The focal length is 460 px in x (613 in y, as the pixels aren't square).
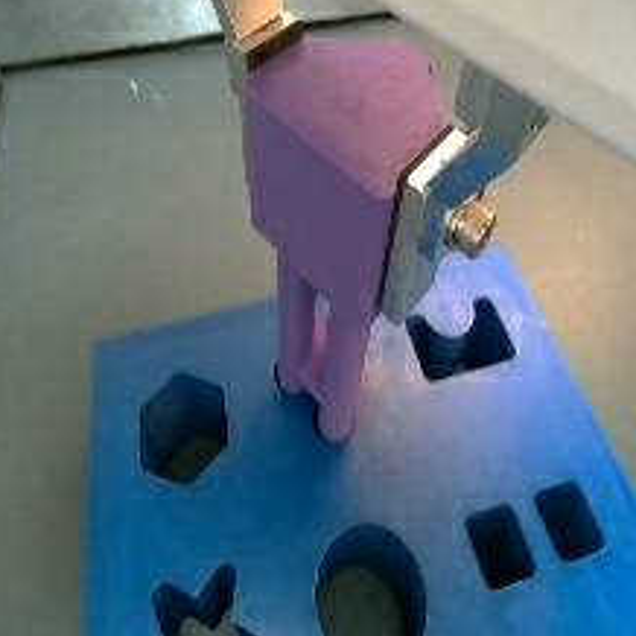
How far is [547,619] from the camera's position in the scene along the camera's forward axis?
6.89 inches

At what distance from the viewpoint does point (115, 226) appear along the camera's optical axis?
0.325 meters

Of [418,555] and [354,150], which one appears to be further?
[418,555]

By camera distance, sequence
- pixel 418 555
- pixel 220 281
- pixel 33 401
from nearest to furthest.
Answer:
pixel 418 555 < pixel 33 401 < pixel 220 281

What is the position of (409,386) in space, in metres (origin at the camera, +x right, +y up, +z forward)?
(0.044, -0.025, 0.219)

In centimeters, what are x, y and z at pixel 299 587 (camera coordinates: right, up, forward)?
(-0.7, -7.8, 17.5)

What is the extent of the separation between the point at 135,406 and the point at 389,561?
0.126 meters

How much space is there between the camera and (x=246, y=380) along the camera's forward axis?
0.216 metres

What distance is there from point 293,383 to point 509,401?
10.2 cm

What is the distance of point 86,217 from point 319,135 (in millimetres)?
258

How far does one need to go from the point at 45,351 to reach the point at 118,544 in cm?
14.0

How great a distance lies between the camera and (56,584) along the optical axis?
0.705 feet

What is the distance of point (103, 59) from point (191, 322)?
30.3 centimetres

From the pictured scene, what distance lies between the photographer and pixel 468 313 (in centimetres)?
24.1

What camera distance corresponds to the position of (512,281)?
253 mm

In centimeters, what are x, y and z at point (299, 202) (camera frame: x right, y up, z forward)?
(-0.6, 2.8, 15.0)

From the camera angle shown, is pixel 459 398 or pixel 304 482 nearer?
pixel 304 482

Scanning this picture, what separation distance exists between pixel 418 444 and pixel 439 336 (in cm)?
5.0

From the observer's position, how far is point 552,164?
1.253ft

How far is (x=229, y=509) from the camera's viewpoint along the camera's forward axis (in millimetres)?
187

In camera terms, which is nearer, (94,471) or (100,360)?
(94,471)

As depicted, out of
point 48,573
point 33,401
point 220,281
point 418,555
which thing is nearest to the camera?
point 418,555

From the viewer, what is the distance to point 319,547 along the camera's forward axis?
0.183 meters
